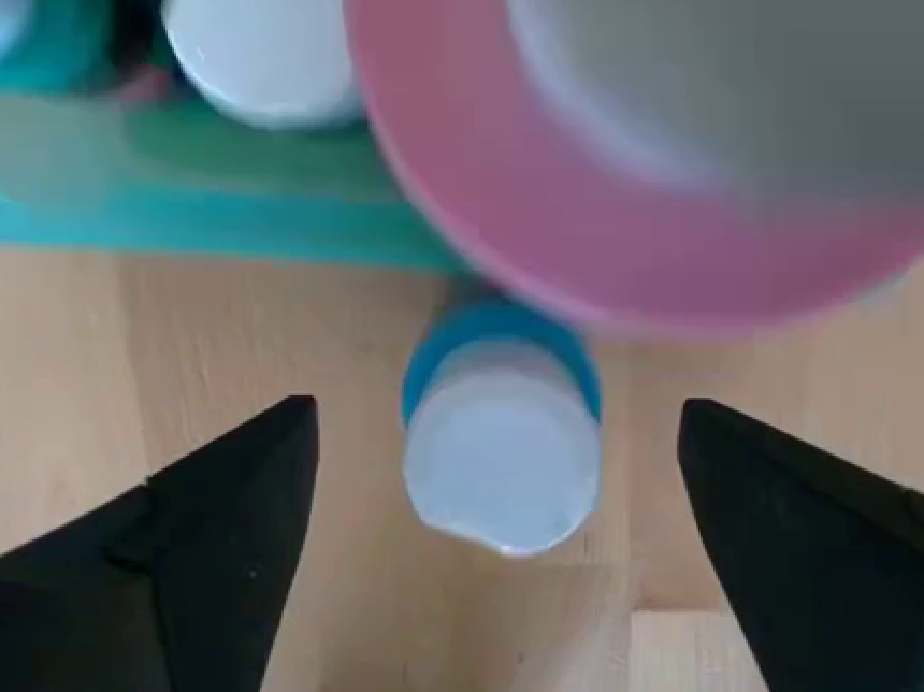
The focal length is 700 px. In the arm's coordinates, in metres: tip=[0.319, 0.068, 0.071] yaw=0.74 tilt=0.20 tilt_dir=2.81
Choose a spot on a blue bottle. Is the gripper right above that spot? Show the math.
Blue bottle: at (497, 433)
Going straight down, the gripper lands at: (508, 427)
Offset right in the image ≈ -0.002 m
Offset up in the image ≈ 0.006 m
Image right, in the arm's axes = (cos(yaw), sin(yaw)) = (cos(0.74), sin(0.74)) = (0.738, 0.674)
Image up, in the arm's axes = (-sin(yaw), cos(yaw)) = (-0.674, 0.738)
Move = offset right × image right + offset up × image up = -0.002 × (0.738, 0.674) + 0.006 × (-0.674, 0.738) = (-0.006, 0.003) m
Target = tip + move = (0.319, 0.068) + (-0.006, 0.003) = (0.313, 0.071) m
Length of the move = √((-0.006)² + 0.003²) = 0.007 m
Lined up (within 0.02 m)? 0.007 < 0.02, so yes
